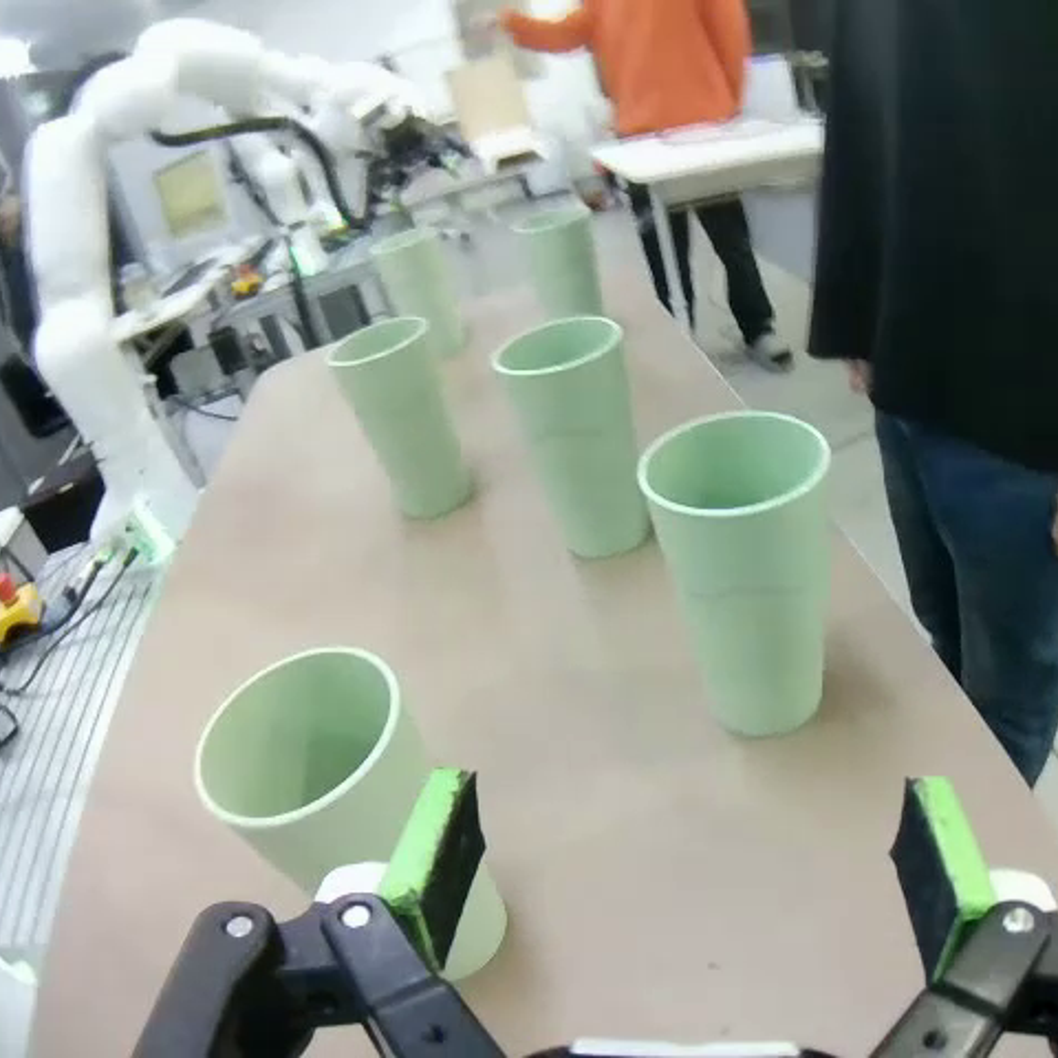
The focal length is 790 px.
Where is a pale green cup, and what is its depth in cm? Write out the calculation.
Position in the image: (732, 483)
Endpoints: (735, 413), (735, 730)
Span in pixels = 730 - 413 = 317 px
True span ≈ 17.5 cm
Distance from the camera = focal length * true span / span in pixels = 790 * 17.5 / 317 = 43.6 cm
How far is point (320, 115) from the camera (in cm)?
100.7
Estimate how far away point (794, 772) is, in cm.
41.6
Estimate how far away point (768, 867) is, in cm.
37.2
